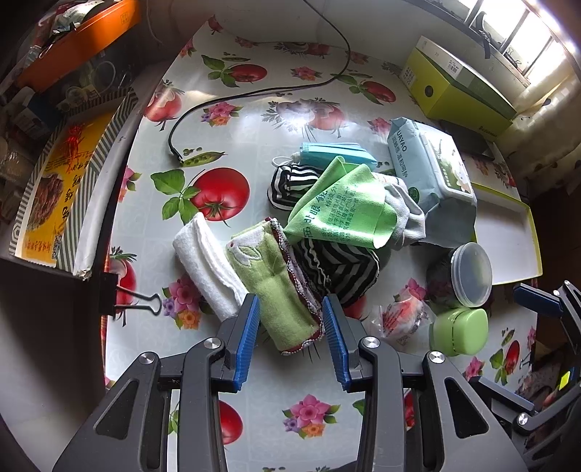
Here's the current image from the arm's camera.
1. Estimate the distance between the camera and the spot at column 276, row 84. No need to be exact. Reply in plain English.
From the look of it, the spot at column 276, row 84 is 299 mm from the camera.
2. the spot at column 358, row 194 further from lens than the spot at column 104, row 276
Write 1 for yes and 0 for no.
0
3. From where this photo was taken, how far away is the spot at column 227, row 338? No need to be exact. Reply in plain English.
The distance between the lens and the spot at column 227, row 338 is 85 mm.
4. Calculate the distance from the spot at column 104, row 276 to the spot at column 177, row 401. No need to be exact. Reply in plain English.
The straight-line distance between the spot at column 104, row 276 and the spot at column 177, row 401 is 166 mm.
5. If I'm looking through this camera, how far away is the spot at column 383, row 85? No need to be exact. Reply in plain English.
The camera sees the spot at column 383, row 85 at a depth of 336 mm.
6. Give me the range from the camera to the spot at column 299, row 263. No need to be exact. Reply in plain English.
The spot at column 299, row 263 sits 190 mm from the camera.
7. Depth estimate for the spot at column 177, row 401, please. No need to be exact. Reply in plain English.
In this image, the depth of the spot at column 177, row 401 is roughly 171 mm.
